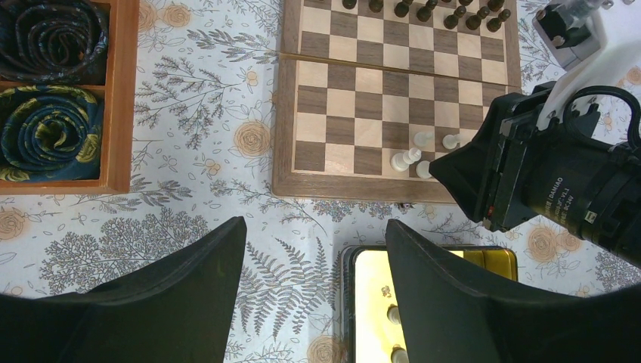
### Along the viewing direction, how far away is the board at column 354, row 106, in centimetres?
about 34.7 centimetres

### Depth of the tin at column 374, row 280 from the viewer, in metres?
about 0.348 metres

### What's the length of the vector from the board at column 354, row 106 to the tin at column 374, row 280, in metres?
about 0.188 metres

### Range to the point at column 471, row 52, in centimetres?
about 38.2 centimetres

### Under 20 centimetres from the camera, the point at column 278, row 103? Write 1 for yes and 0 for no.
0

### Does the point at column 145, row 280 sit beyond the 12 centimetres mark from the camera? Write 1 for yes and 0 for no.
0

